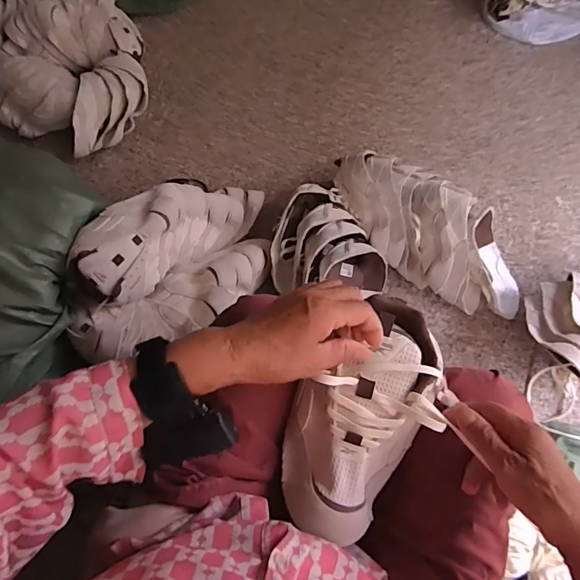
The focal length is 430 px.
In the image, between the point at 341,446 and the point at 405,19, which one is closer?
the point at 341,446

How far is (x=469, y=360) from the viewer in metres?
0.87

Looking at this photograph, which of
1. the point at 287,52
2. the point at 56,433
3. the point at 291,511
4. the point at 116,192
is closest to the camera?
the point at 56,433

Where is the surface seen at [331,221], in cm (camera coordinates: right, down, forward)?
(8.0, -13.3, 84.7)

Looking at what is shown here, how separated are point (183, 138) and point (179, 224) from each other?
358 mm

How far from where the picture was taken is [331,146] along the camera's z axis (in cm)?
104.8

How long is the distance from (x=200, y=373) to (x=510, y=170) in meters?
0.96

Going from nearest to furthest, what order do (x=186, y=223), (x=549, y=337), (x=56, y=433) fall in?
(x=56, y=433) → (x=549, y=337) → (x=186, y=223)

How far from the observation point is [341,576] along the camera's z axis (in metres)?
0.34

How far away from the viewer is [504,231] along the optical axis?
96.5 centimetres

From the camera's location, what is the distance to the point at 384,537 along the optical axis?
411 mm

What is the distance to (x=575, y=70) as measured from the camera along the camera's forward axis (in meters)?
1.12

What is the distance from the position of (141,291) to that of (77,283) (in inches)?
4.18

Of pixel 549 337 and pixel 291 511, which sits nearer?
pixel 291 511

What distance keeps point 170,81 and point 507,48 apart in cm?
88.5

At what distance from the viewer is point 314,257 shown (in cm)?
86.7

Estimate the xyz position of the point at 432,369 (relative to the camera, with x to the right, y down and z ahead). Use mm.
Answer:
(132, 74, 410)

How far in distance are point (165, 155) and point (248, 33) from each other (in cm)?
45.6

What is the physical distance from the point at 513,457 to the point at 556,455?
0.03 meters

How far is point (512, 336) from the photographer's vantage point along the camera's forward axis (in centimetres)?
89.2

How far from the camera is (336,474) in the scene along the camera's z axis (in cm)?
39.8

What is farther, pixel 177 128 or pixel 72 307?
pixel 177 128

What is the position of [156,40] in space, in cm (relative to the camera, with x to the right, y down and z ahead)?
(-37.8, -70.2, 119.5)
